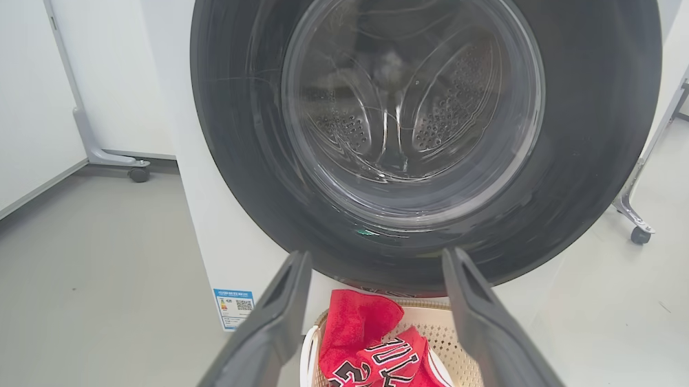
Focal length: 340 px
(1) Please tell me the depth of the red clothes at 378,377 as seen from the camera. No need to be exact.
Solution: roughly 46 centimeters
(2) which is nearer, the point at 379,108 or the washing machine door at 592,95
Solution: the washing machine door at 592,95
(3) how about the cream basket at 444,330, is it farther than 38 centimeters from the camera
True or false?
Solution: true
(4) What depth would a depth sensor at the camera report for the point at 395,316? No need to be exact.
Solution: roughly 50 centimeters
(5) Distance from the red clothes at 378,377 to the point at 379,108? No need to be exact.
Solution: roughly 37 centimeters
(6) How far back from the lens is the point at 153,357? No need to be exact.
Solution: roughly 61 centimeters
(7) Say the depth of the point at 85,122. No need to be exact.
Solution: roughly 107 centimeters
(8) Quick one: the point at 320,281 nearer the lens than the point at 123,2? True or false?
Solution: true
